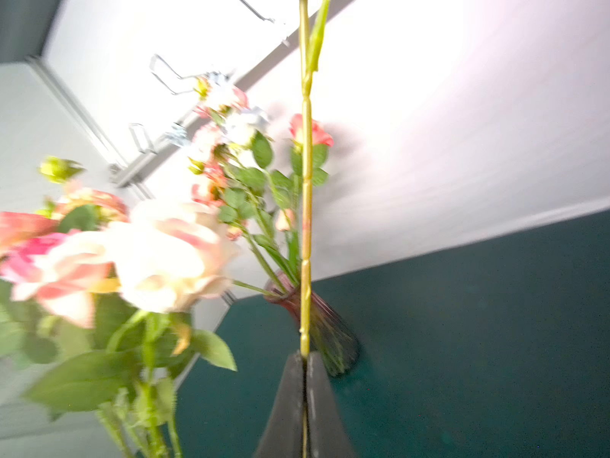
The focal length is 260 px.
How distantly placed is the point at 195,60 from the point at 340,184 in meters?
0.437

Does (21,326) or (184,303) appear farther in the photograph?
(21,326)

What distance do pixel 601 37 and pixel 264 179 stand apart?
1.886 ft

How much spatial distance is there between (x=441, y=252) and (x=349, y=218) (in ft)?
0.764

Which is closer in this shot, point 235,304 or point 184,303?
point 184,303

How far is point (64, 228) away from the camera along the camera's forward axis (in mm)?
281

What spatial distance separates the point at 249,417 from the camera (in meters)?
0.556

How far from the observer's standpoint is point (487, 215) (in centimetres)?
57.7

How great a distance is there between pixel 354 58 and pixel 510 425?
597mm

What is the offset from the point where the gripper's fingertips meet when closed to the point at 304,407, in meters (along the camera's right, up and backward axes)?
(0.001, -0.001, 0.019)

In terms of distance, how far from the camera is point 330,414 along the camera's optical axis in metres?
0.066

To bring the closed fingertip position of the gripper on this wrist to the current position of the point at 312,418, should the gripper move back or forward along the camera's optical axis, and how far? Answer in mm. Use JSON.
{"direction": "back", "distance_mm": 30}

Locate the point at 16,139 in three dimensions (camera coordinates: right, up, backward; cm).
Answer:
(-75.3, 21.8, -66.5)

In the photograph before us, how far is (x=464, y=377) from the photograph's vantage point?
0.394 meters

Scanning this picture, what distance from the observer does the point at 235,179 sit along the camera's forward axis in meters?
0.482

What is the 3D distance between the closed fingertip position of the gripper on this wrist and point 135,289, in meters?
0.103

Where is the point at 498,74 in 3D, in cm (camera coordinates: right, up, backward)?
(34.6, 25.9, -45.3)

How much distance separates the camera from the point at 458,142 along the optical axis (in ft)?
1.722

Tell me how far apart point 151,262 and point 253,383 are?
0.588 m

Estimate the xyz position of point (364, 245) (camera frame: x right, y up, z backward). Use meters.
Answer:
(0.167, -0.043, -0.717)

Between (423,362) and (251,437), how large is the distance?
359 millimetres

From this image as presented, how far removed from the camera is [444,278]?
554 mm

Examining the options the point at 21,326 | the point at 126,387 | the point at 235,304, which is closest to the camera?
the point at 126,387

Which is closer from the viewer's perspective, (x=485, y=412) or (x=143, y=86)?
(x=485, y=412)

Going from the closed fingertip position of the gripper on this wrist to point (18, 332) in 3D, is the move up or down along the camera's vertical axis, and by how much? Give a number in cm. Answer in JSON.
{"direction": "down", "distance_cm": 4.5}

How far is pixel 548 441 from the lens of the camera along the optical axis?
0.299m

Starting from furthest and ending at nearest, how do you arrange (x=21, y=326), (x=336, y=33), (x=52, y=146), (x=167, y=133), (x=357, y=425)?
(x=52, y=146)
(x=167, y=133)
(x=336, y=33)
(x=357, y=425)
(x=21, y=326)
